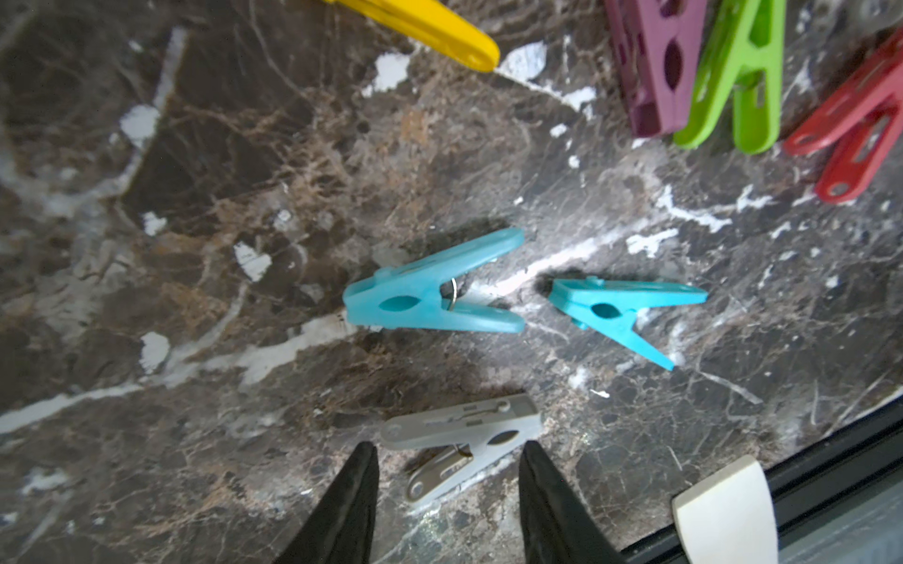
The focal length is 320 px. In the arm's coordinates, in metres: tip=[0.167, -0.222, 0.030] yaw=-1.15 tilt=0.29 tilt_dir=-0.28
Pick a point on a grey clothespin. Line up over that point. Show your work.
Grey clothespin: at (461, 442)
Spot straight below the gripper: (441, 436)
Error right in the image ≈ 0.007 m
Error up in the image ≈ -0.004 m
Image right, in the arm's axes = (cos(yaw), sin(yaw)) = (cos(-1.15), sin(-1.15)) = (0.408, -0.913)
Image up, in the arm's axes = (-sin(yaw), cos(yaw)) = (0.913, 0.408)
Move = error right * image right + error up * image up = 0.007 * (0.408, -0.913) + (-0.004) * (0.913, 0.408) = (-0.001, -0.008) m
Target = tip + move = (0.167, -0.222) + (-0.001, -0.008) = (0.166, -0.230) m
Distance to move = sqrt((-0.001)^2 + (-0.008)^2) = 0.008 m
Lined up already (within 0.02 m)? 0.008 < 0.02, so yes
